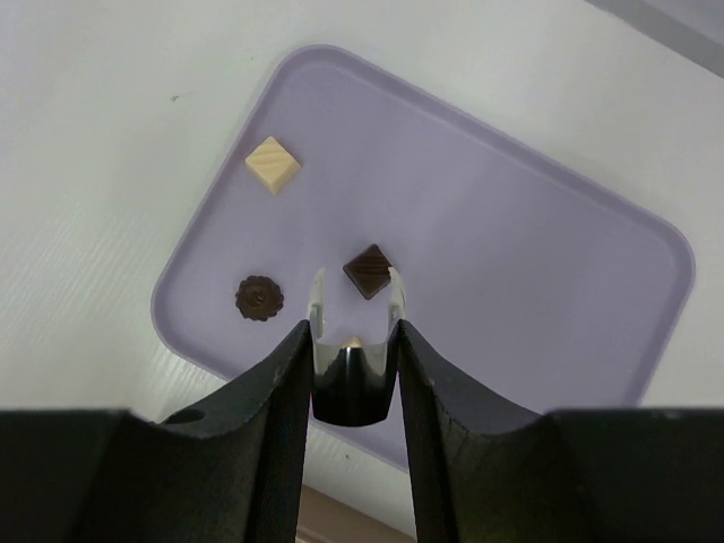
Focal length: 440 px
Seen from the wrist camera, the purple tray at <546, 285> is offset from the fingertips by 0.13 meters right.
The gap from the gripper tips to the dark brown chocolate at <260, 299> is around 0.14 meters.
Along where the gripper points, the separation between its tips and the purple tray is 0.10 meters.
